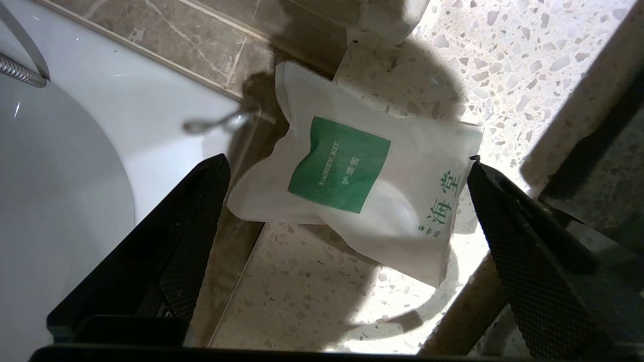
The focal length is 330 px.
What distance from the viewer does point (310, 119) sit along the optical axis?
13.3cm

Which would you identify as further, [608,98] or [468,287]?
[468,287]

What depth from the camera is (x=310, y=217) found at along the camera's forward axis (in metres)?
0.141

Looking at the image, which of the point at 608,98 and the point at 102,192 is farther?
the point at 102,192

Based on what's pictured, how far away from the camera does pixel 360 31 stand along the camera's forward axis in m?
0.132

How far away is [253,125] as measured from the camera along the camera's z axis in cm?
39.0

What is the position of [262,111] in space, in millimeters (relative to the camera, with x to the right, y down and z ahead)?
(-73, -89, 396)

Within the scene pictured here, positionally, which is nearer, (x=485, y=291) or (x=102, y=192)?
(x=485, y=291)

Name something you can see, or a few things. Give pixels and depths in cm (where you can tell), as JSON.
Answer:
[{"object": "green label", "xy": [347, 171]}, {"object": "speckled counter", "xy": [302, 297], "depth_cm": 16.2}]

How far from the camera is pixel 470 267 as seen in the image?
152mm

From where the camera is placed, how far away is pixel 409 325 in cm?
16.1

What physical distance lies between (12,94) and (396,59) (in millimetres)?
501

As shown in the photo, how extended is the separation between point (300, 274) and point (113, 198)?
1.202 ft

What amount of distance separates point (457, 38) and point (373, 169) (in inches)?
2.47

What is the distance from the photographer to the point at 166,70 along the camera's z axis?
37.7 cm

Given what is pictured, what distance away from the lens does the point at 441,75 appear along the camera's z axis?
0.133 meters

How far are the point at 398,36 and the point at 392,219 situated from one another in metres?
0.073

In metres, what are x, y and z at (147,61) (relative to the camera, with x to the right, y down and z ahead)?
(-0.205, -0.144, 0.376)
